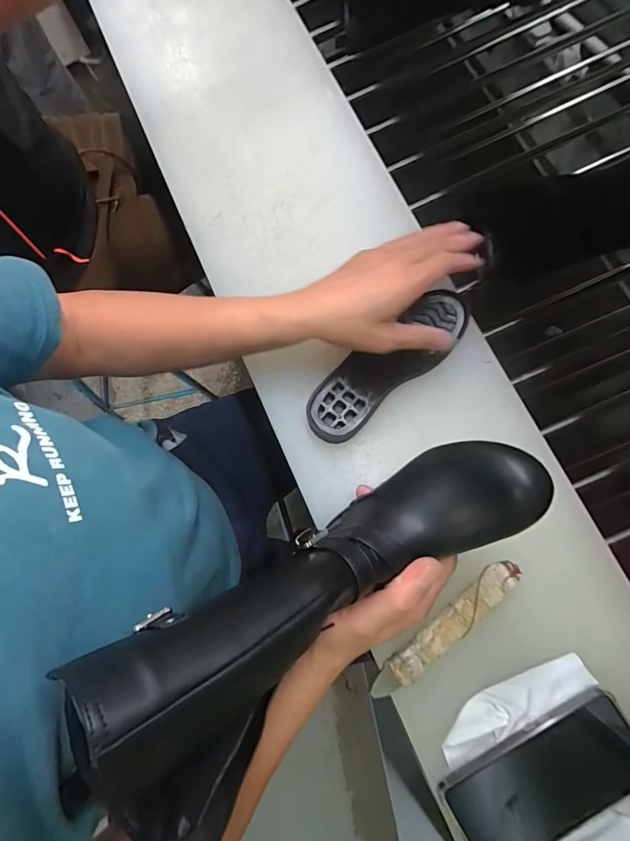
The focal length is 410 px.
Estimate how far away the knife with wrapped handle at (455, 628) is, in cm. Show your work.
Opposite edges: (373, 697), (515, 563)
True size: about 17.4 cm
Size in the image = sqrt((515 - 373)^2 + (697 - 563)^2) = 195 px
Distance = focal length * true size / size in the image = 410 * 17.4 / 195 = 36.6 cm
